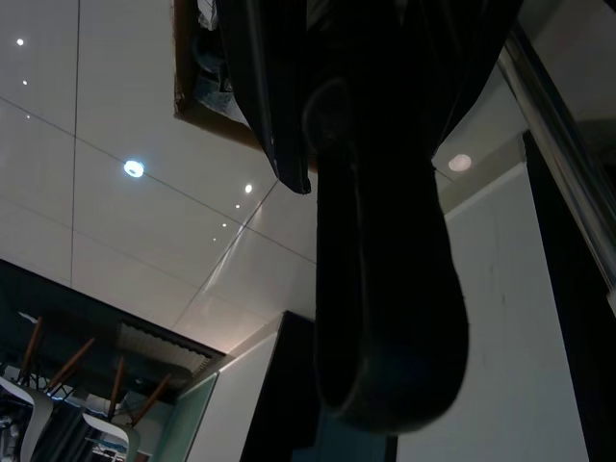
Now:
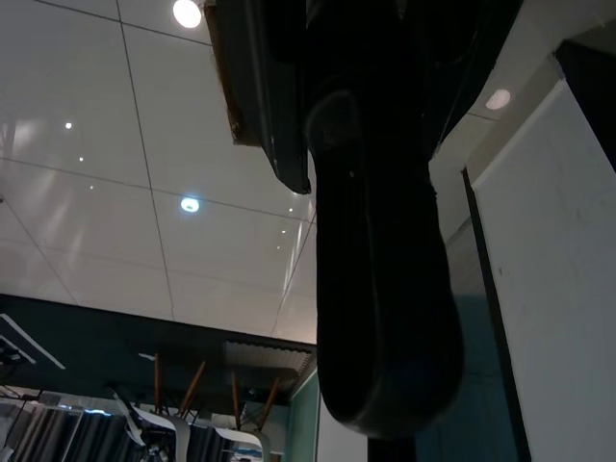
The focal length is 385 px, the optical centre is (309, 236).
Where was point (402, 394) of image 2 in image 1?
on the gripper
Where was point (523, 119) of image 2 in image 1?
[477, 189]
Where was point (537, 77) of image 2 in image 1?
[501, 153]
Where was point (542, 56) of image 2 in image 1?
[510, 134]
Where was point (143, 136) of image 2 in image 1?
[80, 76]
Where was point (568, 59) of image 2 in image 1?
[532, 145]
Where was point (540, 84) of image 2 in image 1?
[502, 160]
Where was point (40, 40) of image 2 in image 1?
out of view
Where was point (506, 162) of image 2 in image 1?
[450, 225]
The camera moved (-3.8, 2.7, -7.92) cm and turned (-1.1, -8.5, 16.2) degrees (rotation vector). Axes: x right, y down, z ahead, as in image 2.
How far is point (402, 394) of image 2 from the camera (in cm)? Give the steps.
Same point in image 1: it moves with the camera, so can't triangulate
Estimated depth ≈ 6.1 cm
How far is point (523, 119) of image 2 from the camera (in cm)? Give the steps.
Same point in image 1: (477, 189)
Lens distortion: small
With the camera's turn undone = (477, 189) rotated by (1.1, 8.5, -16.2) degrees = (527, 120)
Disparity in x = 527 - 523 = 4 px, too small to triangulate
Estimated depth ≈ 87.3 cm
